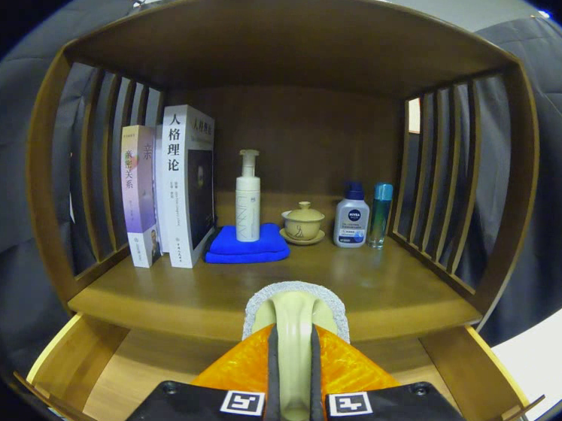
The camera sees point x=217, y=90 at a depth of 18 inches.
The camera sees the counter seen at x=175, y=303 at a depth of 10 inches.
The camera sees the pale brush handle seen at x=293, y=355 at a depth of 4 inches.
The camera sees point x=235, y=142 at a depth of 19 inches.
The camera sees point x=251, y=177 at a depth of 16 inches.
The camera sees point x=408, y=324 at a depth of 8 inches.
